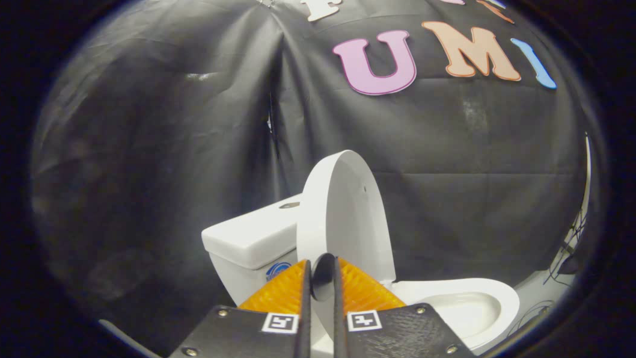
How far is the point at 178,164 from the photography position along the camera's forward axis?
1.512 feet

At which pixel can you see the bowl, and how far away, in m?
(463, 308), 0.283 m

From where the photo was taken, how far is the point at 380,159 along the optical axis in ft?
2.26

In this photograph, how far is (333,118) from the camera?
75.9 cm

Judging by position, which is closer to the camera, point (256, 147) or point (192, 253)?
point (192, 253)

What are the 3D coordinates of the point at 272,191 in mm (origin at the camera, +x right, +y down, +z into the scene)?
(-165, 49, 703)

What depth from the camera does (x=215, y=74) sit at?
0.54 meters

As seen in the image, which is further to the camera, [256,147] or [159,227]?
[256,147]

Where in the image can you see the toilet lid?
[345,214]

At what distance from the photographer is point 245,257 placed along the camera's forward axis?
18.7 cm

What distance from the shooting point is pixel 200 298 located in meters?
0.43

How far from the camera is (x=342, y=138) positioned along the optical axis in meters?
0.75

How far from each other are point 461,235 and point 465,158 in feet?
1.05

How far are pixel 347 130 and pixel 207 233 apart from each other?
647 mm

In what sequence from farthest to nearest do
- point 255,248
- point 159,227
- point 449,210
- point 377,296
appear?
point 449,210, point 159,227, point 255,248, point 377,296

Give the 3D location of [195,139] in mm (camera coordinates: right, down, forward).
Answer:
(-366, -136, 496)

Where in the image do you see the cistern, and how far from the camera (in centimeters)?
[252, 235], 21.0 centimeters

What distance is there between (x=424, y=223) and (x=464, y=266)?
30.0 cm

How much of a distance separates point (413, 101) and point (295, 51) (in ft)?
2.03

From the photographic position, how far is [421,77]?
21.62 inches
